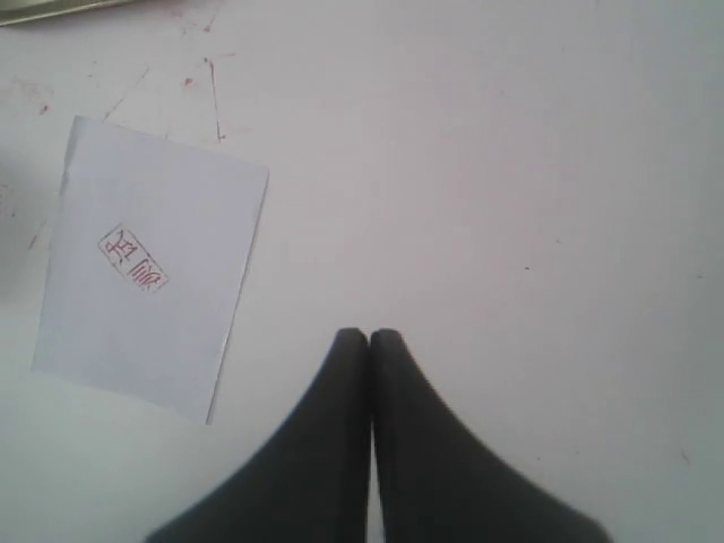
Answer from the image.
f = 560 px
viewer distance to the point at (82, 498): 315 millimetres
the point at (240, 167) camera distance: 289 millimetres
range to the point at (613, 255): 275 millimetres
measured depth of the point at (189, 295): 298 millimetres
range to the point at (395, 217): 284 millimetres
